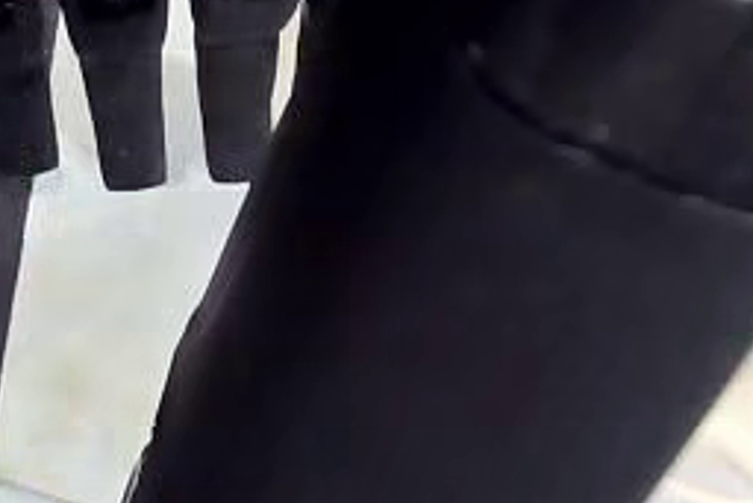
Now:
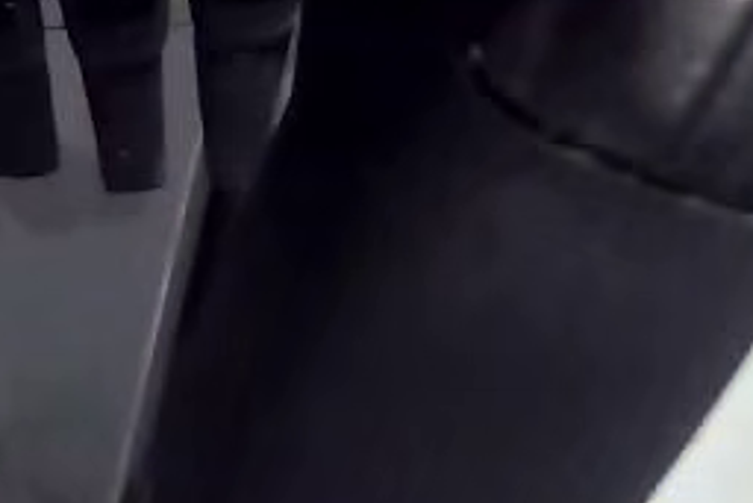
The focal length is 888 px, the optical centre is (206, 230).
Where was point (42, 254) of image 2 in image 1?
out of view
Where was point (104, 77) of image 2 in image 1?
on the gripper
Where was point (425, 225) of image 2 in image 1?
on the gripper
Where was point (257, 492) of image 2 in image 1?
on the gripper
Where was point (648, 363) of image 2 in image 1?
on the gripper
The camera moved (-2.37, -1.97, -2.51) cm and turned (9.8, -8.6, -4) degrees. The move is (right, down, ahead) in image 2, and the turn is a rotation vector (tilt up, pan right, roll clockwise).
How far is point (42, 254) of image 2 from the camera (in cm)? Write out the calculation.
In image 1: out of view, so can't triangulate
Estimated depth ≈ 34.7 cm
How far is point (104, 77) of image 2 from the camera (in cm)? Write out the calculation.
In image 1: it moves with the camera, so can't triangulate
Estimated depth ≈ 17.7 cm
